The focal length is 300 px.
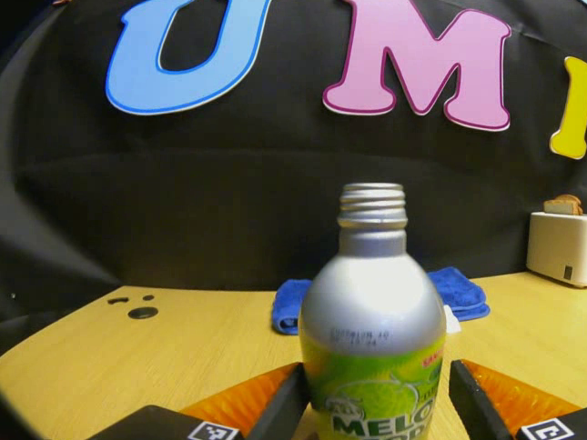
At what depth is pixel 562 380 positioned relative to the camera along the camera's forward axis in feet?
0.467

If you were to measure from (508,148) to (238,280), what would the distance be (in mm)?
593

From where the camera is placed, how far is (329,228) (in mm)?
488

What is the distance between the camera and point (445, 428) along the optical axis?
0.140 m

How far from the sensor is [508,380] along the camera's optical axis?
0.084 metres

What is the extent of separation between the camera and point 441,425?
14.5 cm

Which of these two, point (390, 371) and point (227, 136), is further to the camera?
point (227, 136)

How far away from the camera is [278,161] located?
0.452m

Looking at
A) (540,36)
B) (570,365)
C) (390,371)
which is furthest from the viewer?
(540,36)

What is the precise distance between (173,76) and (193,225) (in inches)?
11.20

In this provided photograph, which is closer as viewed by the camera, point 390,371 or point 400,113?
point 390,371

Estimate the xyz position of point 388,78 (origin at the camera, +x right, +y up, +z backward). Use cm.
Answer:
(13.5, 26.3, -40.1)

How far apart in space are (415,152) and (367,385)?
0.449 metres

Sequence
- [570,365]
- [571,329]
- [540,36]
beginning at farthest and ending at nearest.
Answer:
1. [540,36]
2. [571,329]
3. [570,365]

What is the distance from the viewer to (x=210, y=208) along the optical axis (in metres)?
0.476

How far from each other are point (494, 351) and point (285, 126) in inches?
17.87

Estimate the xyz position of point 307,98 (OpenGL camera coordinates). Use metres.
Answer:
(0.010, 0.213, -0.418)

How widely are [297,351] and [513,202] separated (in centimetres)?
53.3

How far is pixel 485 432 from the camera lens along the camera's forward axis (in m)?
0.060

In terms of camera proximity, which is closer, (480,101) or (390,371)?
(390,371)

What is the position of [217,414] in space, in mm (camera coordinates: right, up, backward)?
(-38, -85, -90)

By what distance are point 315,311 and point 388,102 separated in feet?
1.393

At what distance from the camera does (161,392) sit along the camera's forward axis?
0.221m
